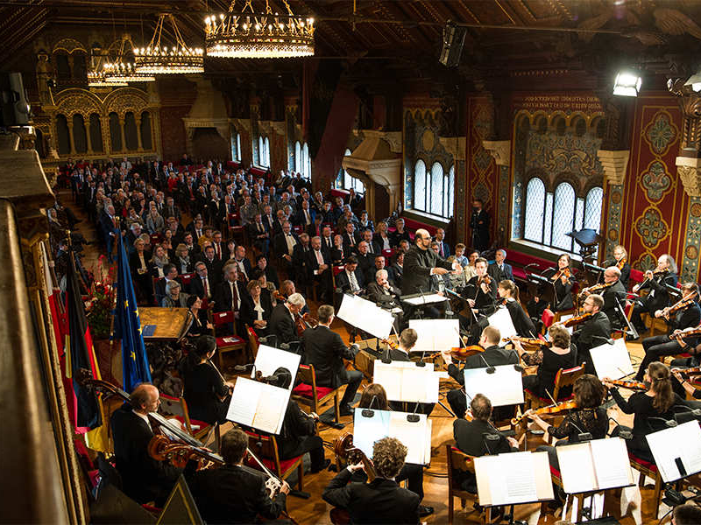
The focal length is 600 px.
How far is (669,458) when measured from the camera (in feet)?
13.0

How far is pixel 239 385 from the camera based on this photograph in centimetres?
465

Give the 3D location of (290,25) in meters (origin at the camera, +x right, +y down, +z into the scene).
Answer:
(-0.65, -2.57, 6.51)

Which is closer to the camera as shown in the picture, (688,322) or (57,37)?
(688,322)

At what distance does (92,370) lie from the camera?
16.0 ft

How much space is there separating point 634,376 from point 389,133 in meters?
8.19

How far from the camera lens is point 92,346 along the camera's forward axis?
5501 mm

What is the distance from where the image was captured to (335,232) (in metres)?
11.6

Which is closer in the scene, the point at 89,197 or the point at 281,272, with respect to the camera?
the point at 281,272

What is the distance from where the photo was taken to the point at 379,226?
1063cm

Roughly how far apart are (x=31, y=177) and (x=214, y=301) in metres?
6.09

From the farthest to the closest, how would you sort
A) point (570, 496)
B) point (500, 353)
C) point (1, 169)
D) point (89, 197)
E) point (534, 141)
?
1. point (89, 197)
2. point (534, 141)
3. point (500, 353)
4. point (570, 496)
5. point (1, 169)

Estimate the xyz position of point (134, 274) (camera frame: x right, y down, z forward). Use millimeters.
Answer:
(-3325, 182, 9272)

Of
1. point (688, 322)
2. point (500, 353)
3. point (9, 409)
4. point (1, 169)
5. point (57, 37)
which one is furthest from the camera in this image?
point (57, 37)

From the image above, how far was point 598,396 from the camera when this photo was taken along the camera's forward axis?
4.43m

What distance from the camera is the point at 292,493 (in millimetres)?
4997

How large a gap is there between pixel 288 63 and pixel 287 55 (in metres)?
8.96

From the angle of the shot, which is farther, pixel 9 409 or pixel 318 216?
pixel 318 216

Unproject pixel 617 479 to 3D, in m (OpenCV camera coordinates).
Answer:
(1.73, 1.41, 3.89)

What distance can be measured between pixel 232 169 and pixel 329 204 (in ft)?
39.4

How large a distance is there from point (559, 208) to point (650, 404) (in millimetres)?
5972

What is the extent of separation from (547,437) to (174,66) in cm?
767

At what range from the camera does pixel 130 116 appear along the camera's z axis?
2486 centimetres
